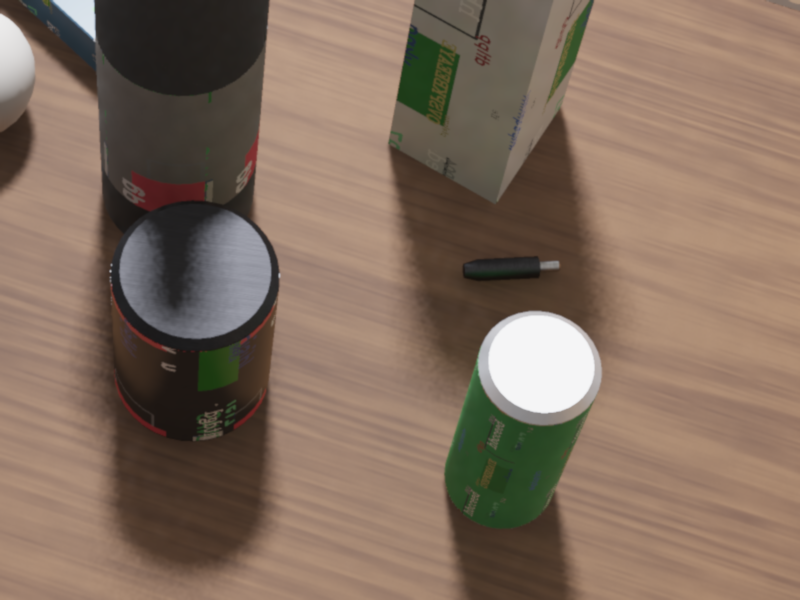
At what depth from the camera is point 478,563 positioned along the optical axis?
1.05 meters

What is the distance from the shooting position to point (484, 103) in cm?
106.5

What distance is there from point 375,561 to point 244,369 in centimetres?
11.5

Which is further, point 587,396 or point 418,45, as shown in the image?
point 418,45

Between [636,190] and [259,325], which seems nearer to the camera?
[259,325]

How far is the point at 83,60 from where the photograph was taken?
1.15 metres

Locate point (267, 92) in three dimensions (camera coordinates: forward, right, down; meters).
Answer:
(1.151, -0.068, -0.106)

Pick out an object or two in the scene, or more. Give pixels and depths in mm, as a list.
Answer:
- can (193, 319): 969 mm

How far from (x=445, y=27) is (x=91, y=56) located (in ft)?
0.68

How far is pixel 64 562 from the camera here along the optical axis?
1.03 m

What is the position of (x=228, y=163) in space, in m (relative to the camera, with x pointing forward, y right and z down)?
(1.041, -0.080, -0.063)

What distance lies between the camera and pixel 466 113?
3.545ft

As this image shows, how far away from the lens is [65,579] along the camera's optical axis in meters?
1.03

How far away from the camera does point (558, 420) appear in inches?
37.09

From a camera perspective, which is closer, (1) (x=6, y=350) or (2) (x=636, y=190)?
(1) (x=6, y=350)

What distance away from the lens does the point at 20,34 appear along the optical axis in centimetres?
109.5

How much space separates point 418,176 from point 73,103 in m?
0.18

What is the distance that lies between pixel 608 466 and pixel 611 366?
5.3 cm
